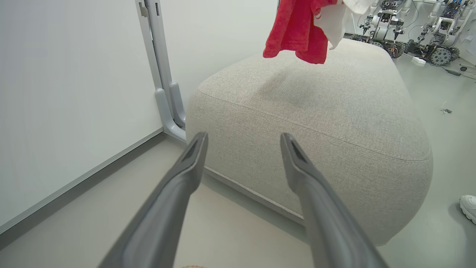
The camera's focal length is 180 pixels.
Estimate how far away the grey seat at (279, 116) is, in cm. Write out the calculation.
Actual span ≈ 50.7 cm
Edge pixels: (194, 91), (432, 162)
Span in pixels = √((432 - 194)² + (162 - 91)²) = 248 px
Depth = focal length × actual span / span in pixels = 180 × 50.7 / 248 = 36.8 cm
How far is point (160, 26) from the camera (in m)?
0.568
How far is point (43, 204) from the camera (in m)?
0.471
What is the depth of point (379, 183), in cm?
29.9
